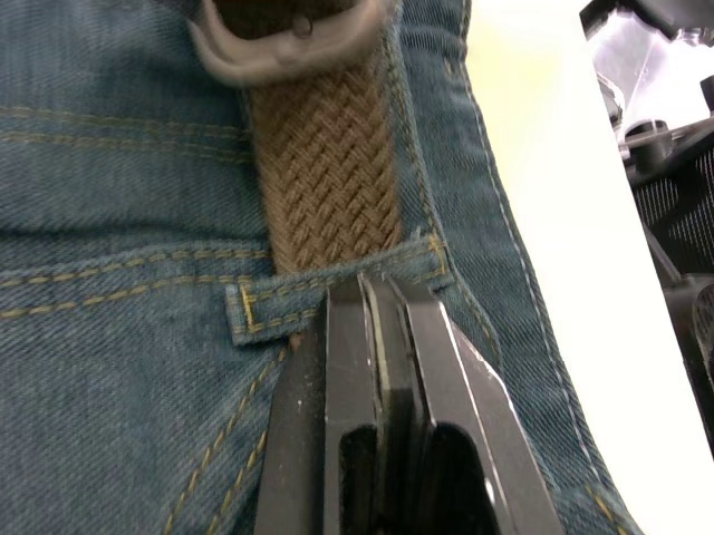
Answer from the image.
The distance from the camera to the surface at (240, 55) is 88 millimetres.
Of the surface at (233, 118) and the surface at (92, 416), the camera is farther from the surface at (233, 118).
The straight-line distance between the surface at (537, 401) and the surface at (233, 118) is 97 millimetres.
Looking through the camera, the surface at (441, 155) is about 116 millimetres away.
